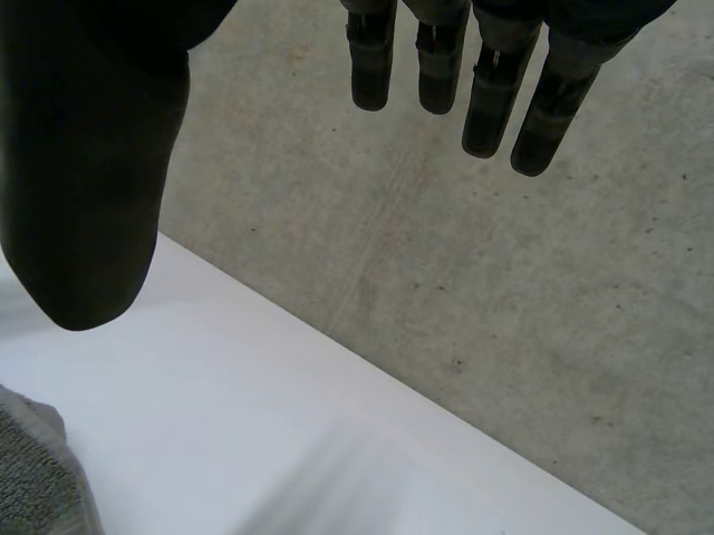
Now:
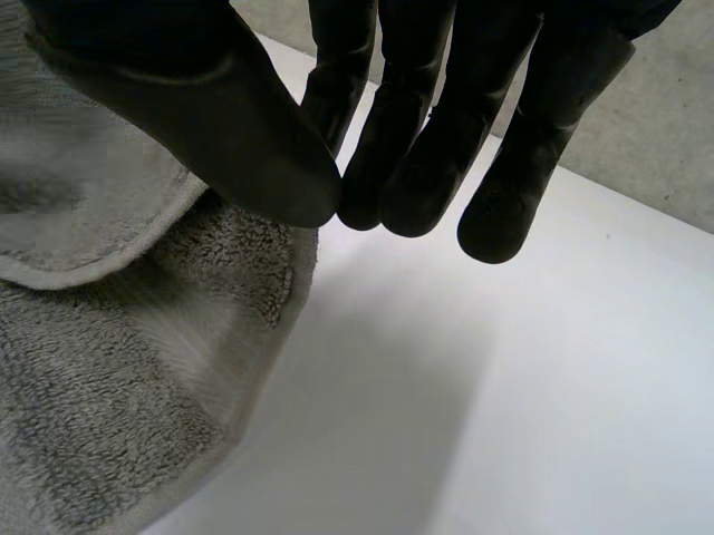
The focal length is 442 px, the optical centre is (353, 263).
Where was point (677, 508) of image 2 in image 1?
out of view
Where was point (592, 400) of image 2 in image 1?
out of view
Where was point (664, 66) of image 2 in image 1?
[542, 359]
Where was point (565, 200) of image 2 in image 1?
[469, 478]
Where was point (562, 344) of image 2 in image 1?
out of view
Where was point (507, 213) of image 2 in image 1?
out of view
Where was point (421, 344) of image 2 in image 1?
out of view
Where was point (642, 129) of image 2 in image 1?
[530, 404]
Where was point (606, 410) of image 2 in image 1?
out of view
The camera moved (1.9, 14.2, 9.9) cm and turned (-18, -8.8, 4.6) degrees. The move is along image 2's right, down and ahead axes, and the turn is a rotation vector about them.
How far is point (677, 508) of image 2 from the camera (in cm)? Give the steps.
Match in image 1: out of view, so can't triangulate
Estimated depth ≈ 18.1 cm
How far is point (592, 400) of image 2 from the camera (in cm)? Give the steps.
Match in image 1: out of view, so can't triangulate
Estimated depth ≈ 21.7 cm
